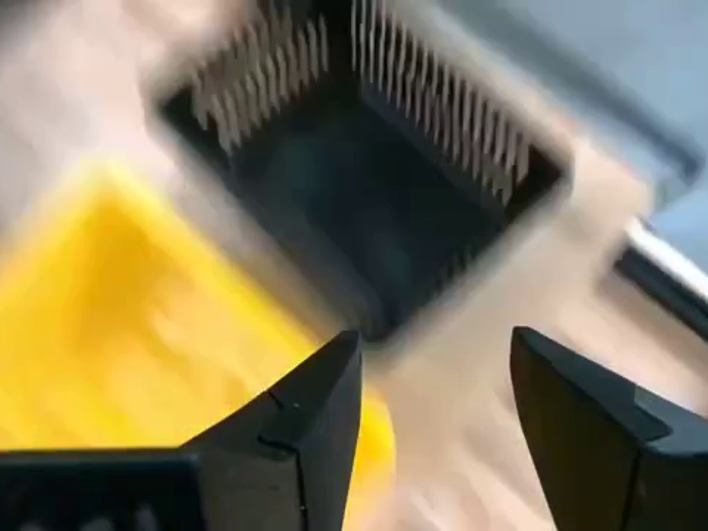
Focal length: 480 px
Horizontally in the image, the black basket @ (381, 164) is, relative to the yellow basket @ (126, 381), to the right.
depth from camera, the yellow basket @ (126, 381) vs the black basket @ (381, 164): closer
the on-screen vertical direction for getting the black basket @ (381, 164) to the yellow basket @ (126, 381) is down
